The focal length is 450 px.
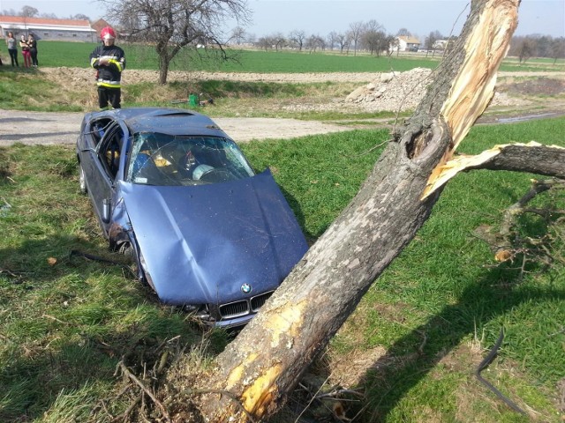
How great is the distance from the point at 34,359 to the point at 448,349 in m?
3.28

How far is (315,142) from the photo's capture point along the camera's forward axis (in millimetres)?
9977

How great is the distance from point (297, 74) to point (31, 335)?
109ft

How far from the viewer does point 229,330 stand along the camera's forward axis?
153 inches

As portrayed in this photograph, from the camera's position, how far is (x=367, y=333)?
4.44 meters

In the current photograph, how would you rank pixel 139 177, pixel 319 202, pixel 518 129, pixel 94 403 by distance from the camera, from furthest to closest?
pixel 518 129 → pixel 319 202 → pixel 139 177 → pixel 94 403

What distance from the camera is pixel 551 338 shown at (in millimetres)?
3908

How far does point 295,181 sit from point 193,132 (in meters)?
2.74

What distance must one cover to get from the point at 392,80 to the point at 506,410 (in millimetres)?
21254

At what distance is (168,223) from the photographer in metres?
4.22

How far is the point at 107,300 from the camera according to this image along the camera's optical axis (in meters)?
3.78

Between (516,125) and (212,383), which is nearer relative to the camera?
(212,383)

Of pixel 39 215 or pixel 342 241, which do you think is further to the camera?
pixel 39 215

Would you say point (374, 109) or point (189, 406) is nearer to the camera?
point (189, 406)

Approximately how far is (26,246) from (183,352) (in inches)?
103

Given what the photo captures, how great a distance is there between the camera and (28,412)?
98.2 inches

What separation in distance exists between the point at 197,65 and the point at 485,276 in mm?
20179

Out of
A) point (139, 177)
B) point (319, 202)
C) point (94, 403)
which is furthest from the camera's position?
point (319, 202)

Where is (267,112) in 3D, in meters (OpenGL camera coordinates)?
(-0.56, 3.84, -17.48)

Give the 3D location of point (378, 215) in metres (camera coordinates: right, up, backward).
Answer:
(0.55, -0.02, -2.58)

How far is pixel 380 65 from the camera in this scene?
169 feet

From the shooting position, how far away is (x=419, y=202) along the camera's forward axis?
2578mm

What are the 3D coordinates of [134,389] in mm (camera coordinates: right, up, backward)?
(-867, -1048, -2650)
